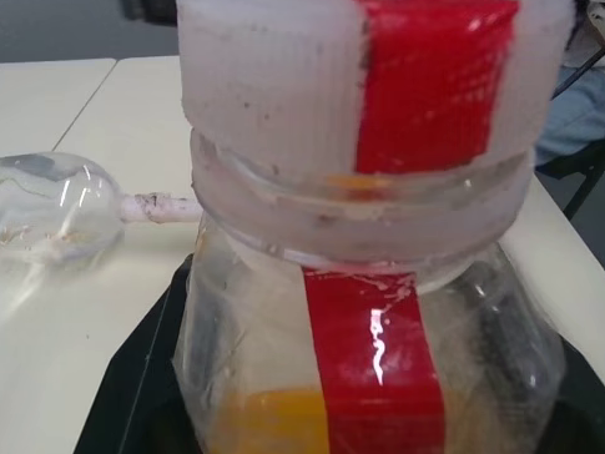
Could you check if pixel (422,19) is closer to the camera than 3 cm? (yes/no) Answer: No.
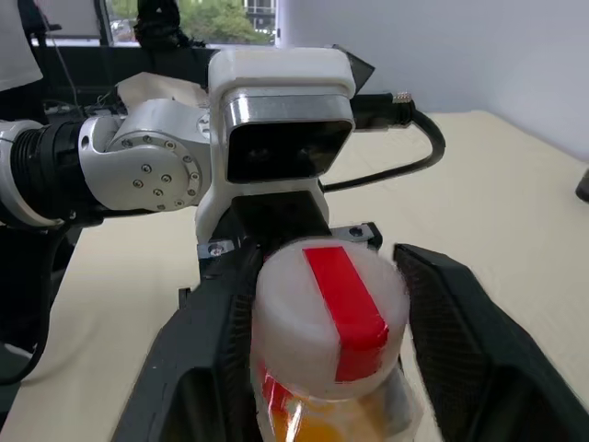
Could you check if the white-and-red cap located at (326,318) is closer to the camera than 5 cm? (yes/no) Answer: No.
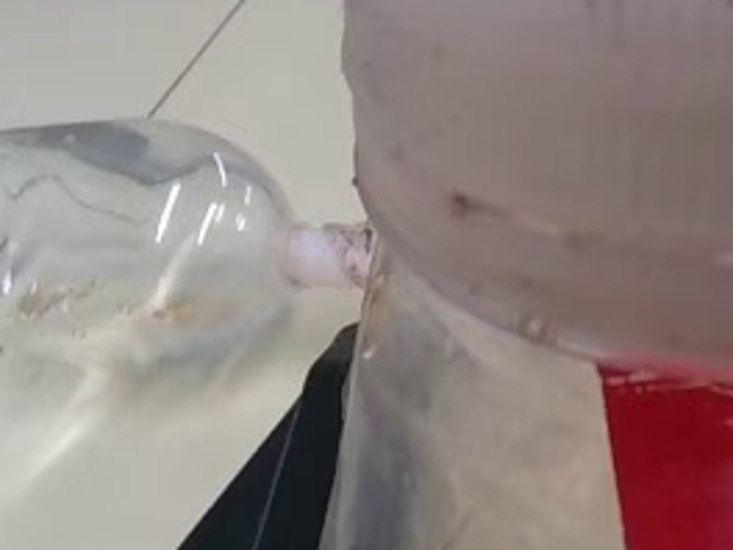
Could you check if pixel (115,337) is closer to the camera than 70 cm? (yes/no) Answer: Yes.
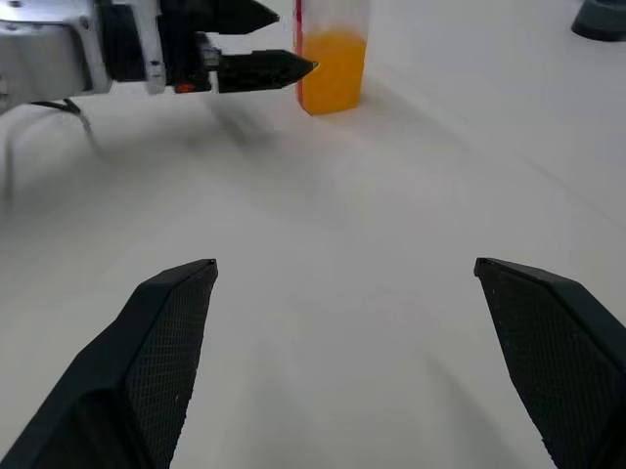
Could you check if the bottle located at (333,59) is closer to the camera than 47 cm? (yes/no) Answer: Yes.
